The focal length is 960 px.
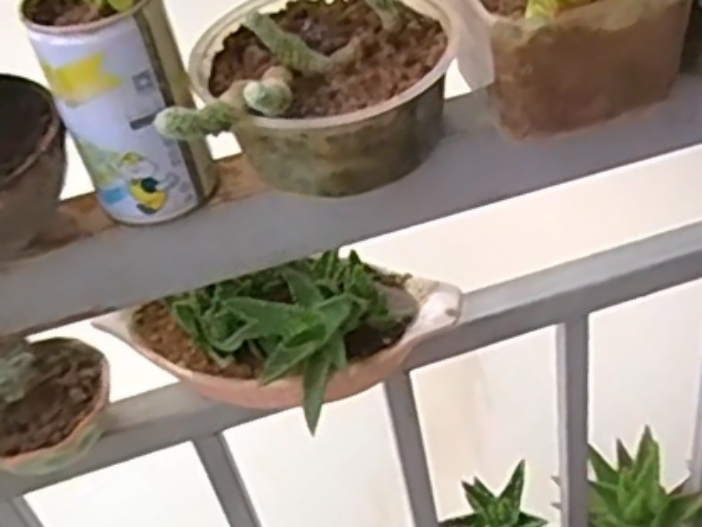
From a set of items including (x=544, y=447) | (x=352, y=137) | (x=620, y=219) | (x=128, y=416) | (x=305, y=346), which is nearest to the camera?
(x=352, y=137)

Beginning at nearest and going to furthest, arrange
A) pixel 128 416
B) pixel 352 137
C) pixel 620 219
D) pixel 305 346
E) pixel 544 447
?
pixel 352 137, pixel 305 346, pixel 128 416, pixel 544 447, pixel 620 219

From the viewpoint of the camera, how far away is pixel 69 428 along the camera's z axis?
586 millimetres

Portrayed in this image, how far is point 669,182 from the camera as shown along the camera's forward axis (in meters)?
1.01

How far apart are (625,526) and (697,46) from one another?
504 millimetres

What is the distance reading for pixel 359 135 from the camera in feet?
1.55

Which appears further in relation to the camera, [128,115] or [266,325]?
[266,325]

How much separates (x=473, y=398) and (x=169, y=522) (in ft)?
1.36

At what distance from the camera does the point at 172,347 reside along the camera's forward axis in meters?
0.62

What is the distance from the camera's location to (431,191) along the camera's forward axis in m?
0.57

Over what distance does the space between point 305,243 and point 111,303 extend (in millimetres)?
115

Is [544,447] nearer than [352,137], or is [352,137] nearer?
[352,137]

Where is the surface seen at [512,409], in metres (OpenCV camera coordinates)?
(0.157, 0.142, 0.921)

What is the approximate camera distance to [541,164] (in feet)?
1.83

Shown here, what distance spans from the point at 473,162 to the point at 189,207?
0.17 m

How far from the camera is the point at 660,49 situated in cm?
49.6

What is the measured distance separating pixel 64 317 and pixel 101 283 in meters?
0.03

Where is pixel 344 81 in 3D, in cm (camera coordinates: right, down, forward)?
(-0.3, -9.3, 49.1)

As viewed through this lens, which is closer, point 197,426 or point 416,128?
point 416,128

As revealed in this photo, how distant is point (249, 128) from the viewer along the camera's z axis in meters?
0.48

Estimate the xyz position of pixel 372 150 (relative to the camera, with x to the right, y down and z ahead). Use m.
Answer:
(0.011, -0.057, 0.485)

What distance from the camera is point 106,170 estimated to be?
49.6 centimetres
